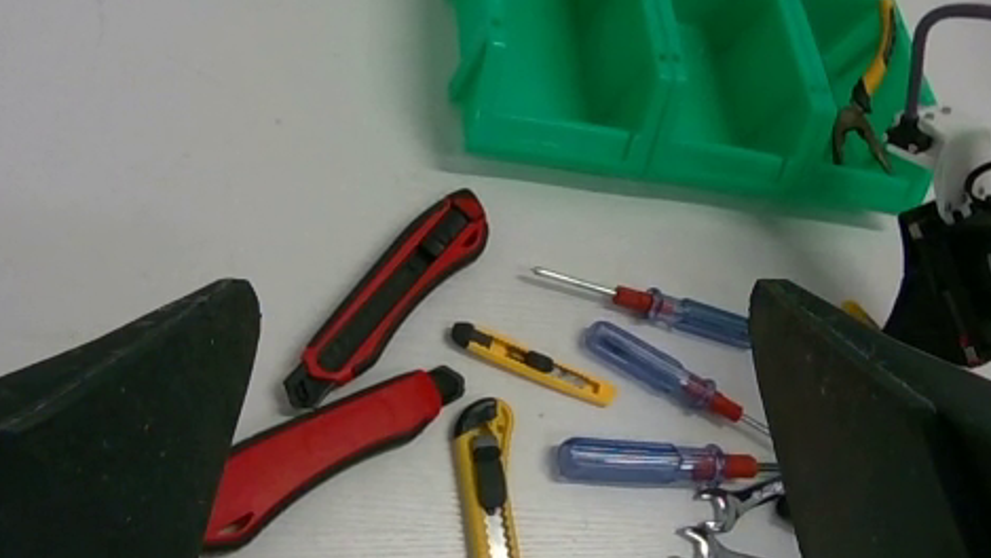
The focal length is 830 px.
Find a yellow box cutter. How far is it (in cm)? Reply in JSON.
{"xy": [482, 343], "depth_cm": 44.6}
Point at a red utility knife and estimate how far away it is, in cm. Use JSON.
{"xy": [446, 237], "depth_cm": 45.6}
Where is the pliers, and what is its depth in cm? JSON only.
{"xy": [854, 115], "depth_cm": 61.5}
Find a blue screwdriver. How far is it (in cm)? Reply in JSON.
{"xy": [685, 315], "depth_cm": 50.5}
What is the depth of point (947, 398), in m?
0.089
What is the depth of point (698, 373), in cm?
50.0
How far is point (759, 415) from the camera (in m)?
0.501
